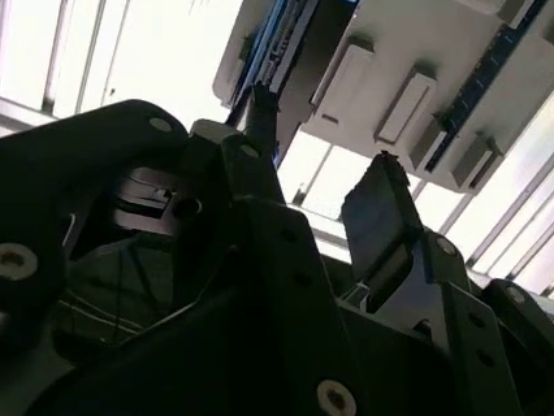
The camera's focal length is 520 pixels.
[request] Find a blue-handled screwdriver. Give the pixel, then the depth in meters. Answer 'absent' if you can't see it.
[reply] absent
